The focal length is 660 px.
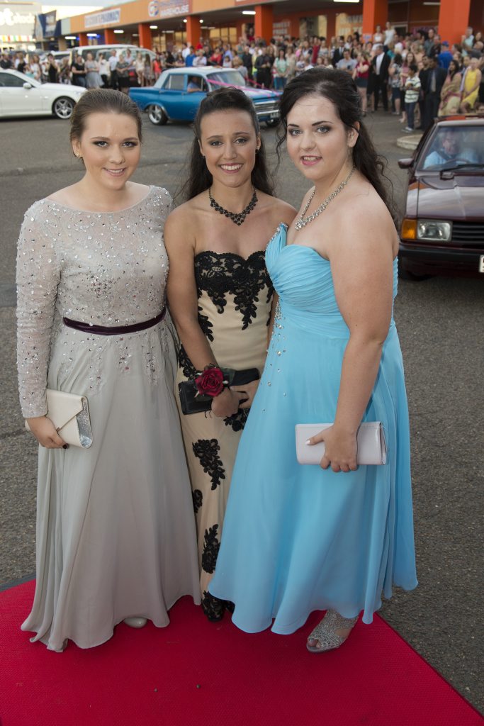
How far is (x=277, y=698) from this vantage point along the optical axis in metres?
2.43

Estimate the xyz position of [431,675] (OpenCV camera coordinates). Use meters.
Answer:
(0.73, 1.20, 2.53)

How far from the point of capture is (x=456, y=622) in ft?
9.20

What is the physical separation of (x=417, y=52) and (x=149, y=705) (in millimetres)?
18677

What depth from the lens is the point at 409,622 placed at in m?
2.82

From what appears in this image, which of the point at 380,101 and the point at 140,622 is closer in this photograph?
the point at 140,622

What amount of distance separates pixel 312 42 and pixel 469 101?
37.6 feet

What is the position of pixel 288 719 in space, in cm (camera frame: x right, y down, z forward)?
(17, 127, 235)

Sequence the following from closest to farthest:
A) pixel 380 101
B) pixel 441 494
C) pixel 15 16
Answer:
pixel 441 494 → pixel 380 101 → pixel 15 16

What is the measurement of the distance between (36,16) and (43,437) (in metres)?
65.1

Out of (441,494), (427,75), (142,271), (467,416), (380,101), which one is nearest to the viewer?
(142,271)

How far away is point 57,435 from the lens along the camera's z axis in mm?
2383

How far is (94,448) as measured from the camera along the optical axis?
2.43m

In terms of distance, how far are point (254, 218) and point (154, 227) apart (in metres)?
0.38

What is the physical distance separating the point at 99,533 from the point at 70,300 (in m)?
0.91

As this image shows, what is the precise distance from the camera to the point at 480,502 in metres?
3.56

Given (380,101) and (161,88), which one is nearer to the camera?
(161,88)

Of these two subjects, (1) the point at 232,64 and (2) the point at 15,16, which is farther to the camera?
(2) the point at 15,16

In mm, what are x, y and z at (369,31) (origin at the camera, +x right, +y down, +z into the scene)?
(4634, -12035, 23891)

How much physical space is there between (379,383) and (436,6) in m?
30.5

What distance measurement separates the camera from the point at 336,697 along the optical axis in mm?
2426

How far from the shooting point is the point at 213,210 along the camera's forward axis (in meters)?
2.48

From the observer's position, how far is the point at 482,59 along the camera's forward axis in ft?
49.3
